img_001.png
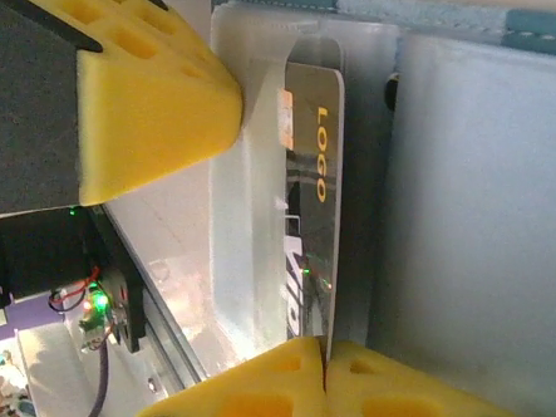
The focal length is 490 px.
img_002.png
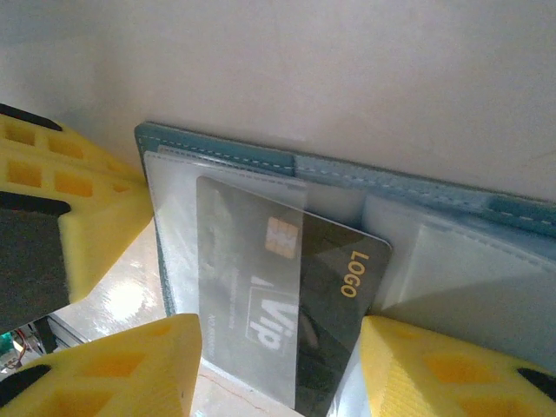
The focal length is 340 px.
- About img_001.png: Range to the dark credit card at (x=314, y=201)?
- around 3.6 inches
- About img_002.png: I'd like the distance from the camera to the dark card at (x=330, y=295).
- around 3.7 inches
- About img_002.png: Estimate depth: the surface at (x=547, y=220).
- around 2.5 inches
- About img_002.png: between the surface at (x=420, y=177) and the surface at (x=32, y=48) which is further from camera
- the surface at (x=32, y=48)
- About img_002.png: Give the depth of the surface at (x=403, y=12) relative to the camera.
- around 2.4 inches
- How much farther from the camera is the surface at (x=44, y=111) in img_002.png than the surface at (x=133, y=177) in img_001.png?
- 0.9 inches
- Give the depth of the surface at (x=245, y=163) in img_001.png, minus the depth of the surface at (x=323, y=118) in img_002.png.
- 1.8 inches
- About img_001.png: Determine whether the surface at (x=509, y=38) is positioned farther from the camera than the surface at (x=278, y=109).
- no
